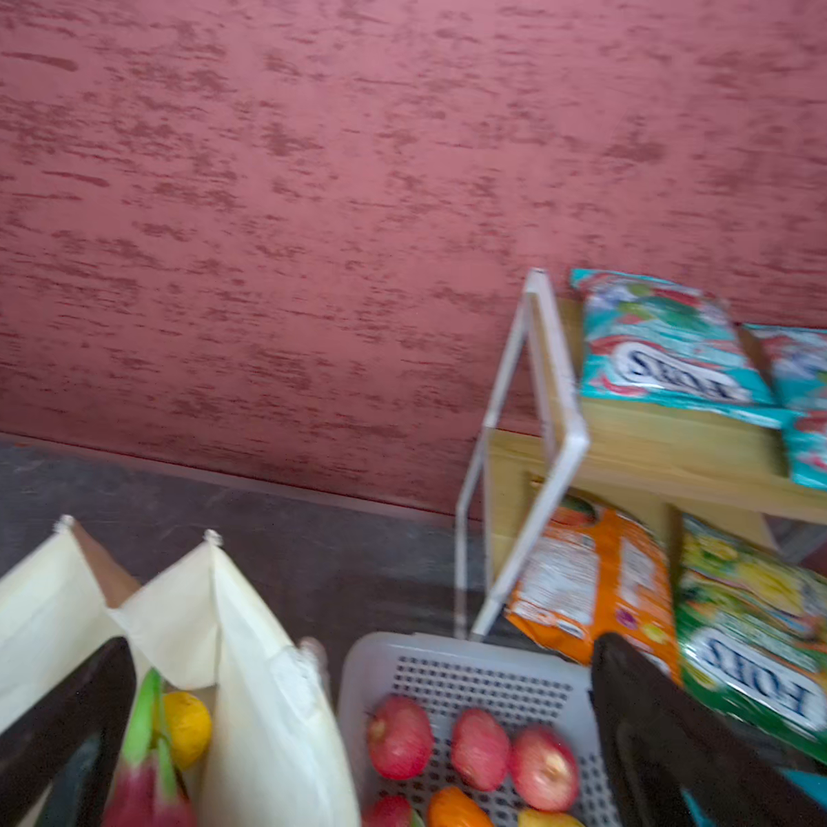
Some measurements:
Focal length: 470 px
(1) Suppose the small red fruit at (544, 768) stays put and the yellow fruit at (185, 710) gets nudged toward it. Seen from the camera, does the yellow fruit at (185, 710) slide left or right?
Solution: Right.
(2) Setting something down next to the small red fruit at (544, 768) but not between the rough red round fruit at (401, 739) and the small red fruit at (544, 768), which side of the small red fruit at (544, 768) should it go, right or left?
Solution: Right.
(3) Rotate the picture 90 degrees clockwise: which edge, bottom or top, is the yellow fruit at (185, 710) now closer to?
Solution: Top.
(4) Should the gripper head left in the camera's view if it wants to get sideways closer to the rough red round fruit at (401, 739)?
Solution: No.
